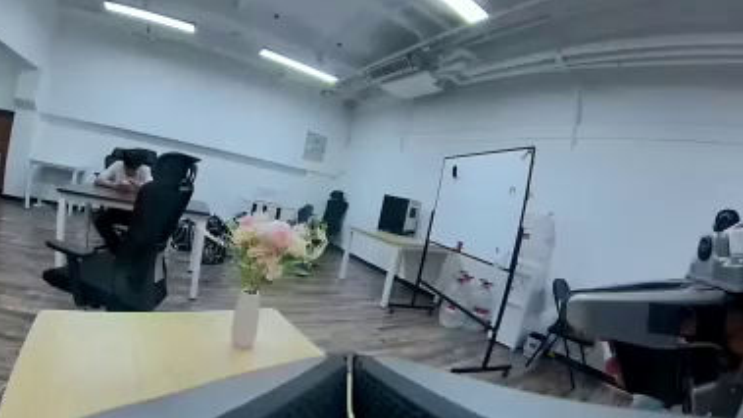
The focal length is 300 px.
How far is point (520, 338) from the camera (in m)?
2.856
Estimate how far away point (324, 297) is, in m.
3.403
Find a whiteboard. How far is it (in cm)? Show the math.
Position in the image: (479, 207)
Edges: (468, 256), (490, 154)
Span in pixels = sqrt((490 - 468)^2 + (256 - 154)^2) = 104 px
Real span: about 98.4 cm
Distance from the camera = focal length * real span / span in pixels = 300 * 98.4 / 104 = 283.8 cm
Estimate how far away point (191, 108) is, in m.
4.821
